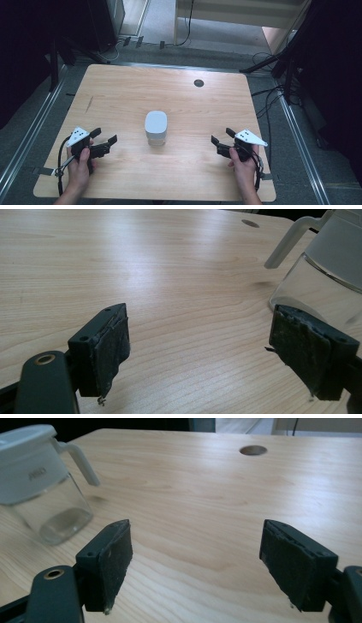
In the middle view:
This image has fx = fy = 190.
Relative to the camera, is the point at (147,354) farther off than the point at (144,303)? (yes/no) No
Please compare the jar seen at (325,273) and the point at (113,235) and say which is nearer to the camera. The jar seen at (325,273)
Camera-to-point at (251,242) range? 0.366 meters
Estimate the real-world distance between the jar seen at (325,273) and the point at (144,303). 0.164 meters
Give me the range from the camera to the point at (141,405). 0.111 meters
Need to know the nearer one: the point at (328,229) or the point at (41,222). The point at (328,229)
